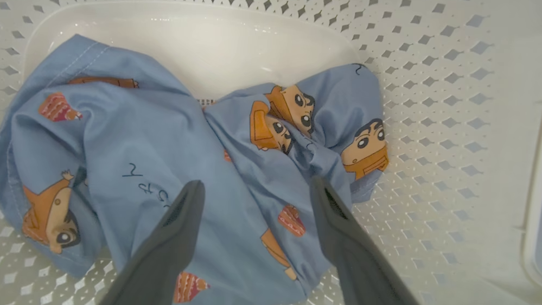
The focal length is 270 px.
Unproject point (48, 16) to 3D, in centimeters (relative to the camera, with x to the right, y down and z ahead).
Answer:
(-12.8, -7.8, 14.0)

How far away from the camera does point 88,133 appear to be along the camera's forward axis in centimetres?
15.3

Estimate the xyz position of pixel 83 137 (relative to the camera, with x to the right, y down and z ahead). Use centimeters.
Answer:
(-11.3, -0.9, 15.4)

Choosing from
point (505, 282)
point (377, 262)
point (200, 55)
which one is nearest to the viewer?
point (377, 262)

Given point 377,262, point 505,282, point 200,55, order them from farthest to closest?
point 200,55 > point 505,282 > point 377,262

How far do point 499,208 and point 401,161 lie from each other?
64 millimetres

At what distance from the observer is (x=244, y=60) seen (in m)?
0.193

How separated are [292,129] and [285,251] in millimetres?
78

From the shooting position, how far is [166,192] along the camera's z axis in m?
0.167

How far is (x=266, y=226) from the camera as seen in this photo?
162 mm

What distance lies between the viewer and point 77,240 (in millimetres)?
163

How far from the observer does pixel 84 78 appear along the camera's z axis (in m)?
0.151

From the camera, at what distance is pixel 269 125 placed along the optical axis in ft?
0.567

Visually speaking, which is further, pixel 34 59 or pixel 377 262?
pixel 34 59

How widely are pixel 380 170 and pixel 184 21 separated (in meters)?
0.177

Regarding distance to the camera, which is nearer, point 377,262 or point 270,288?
point 377,262

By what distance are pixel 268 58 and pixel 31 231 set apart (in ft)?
0.620

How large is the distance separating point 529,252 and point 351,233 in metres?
0.105

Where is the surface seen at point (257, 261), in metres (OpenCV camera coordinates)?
(-0.009, 0.066, 0.164)

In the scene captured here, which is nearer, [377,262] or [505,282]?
[377,262]

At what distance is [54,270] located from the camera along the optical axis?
166mm

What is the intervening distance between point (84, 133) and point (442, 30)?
0.688 ft

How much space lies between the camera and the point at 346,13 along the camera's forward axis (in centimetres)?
16.7
